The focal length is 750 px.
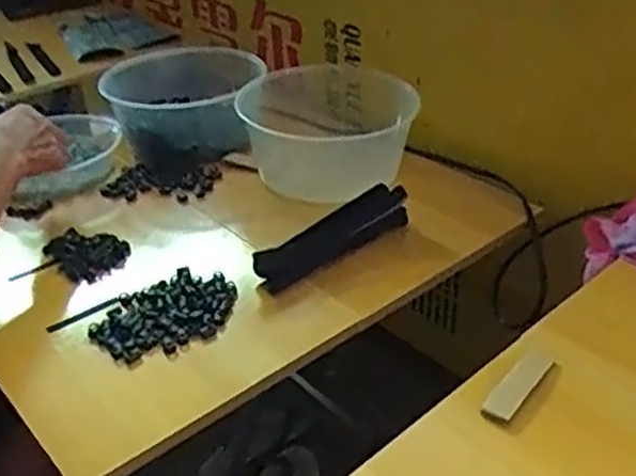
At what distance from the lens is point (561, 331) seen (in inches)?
24.16

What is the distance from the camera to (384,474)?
0.528m

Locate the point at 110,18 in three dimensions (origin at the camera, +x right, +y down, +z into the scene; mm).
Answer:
(-478, -506, 1726)

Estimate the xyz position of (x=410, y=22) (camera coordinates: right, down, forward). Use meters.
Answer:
(0.134, -0.310, 1.071)

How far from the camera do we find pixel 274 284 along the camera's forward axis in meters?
0.796

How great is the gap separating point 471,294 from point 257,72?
546 mm

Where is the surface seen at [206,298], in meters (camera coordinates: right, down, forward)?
(-0.114, 0.062, 0.766)

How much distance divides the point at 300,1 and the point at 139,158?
0.546 meters

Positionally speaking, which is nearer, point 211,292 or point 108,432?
point 211,292

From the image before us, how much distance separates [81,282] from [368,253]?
1.066ft

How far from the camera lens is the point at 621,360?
1.965ft

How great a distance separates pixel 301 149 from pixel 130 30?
90.4 centimetres

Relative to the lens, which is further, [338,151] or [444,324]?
[444,324]

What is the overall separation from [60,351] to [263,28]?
697 millimetres

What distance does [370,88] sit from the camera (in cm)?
112.9

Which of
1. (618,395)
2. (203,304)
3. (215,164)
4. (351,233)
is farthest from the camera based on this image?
(215,164)

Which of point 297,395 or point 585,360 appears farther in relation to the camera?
point 297,395

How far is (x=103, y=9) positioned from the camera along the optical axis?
5.600 feet

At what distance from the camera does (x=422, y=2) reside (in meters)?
1.056

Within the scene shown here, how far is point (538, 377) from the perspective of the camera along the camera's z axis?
584 mm

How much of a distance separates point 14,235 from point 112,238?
17.3 cm

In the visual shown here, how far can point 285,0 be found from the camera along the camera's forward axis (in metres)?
1.437

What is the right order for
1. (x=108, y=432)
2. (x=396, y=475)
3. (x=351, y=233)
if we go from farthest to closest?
1. (x=108, y=432)
2. (x=351, y=233)
3. (x=396, y=475)
